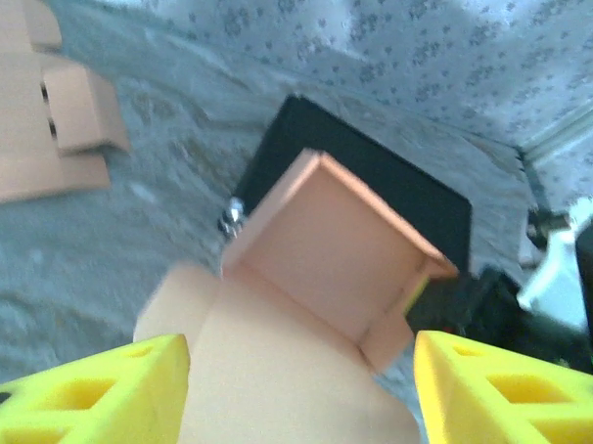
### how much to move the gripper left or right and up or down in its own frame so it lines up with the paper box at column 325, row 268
right by 0.8 inches; down by 4.1 inches

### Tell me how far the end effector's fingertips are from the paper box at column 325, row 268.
8.5 inches

